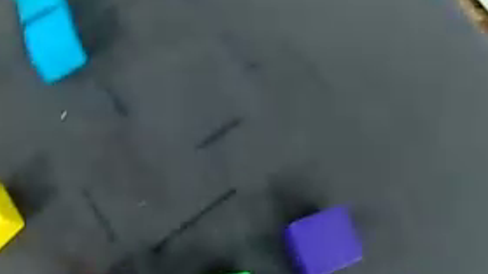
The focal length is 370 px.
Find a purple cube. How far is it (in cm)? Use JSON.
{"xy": [324, 241], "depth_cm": 18.0}
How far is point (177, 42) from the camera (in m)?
0.23
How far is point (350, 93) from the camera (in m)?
0.24
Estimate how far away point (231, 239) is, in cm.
20.2
